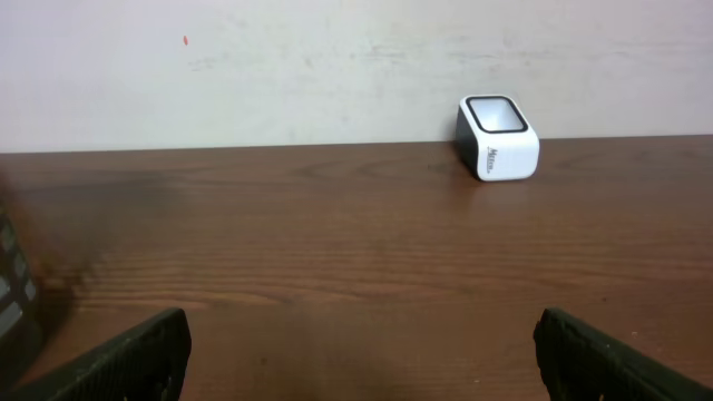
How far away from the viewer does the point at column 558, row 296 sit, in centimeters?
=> 32.1 cm, roughly.
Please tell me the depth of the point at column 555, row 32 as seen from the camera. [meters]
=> Looks like 0.534 m.
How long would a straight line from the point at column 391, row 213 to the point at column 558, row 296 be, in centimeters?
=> Around 19.2 cm, point to point.
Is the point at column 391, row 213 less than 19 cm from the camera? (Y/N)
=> N
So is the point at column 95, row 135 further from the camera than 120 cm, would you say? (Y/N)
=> N
